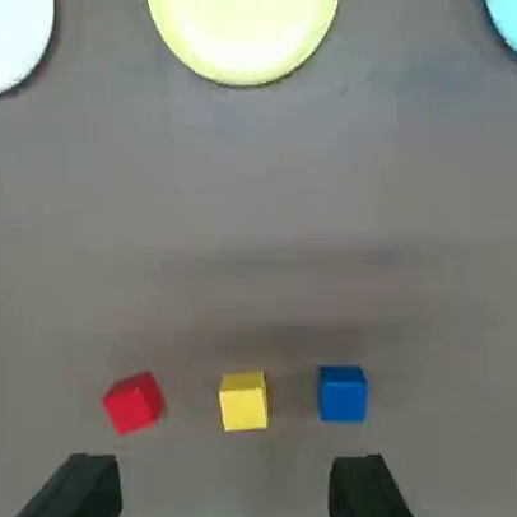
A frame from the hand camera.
[request] If I put my fingers on the left side of the yellow cube at x=242, y=400, from the camera's view, are they between the yellow cube at x=242, y=400 and the red cube at x=134, y=403?
[reply] Yes.
[request] If you stood in front of the camera facing into its lens, which hand would be on the side of the red cube at x=134, y=403: left or right?
[reply] Right.
[request] If this photo were cropped to just its left half, would most of the blue cube at x=341, y=392 survive the crop?
[reply] No.
[request] From the camera's view, which side of the blue cube at x=341, y=392 faces away from the yellow cube at x=242, y=400, left or right, so a sideways reach there won't hit the yellow cube at x=242, y=400?
[reply] Right.
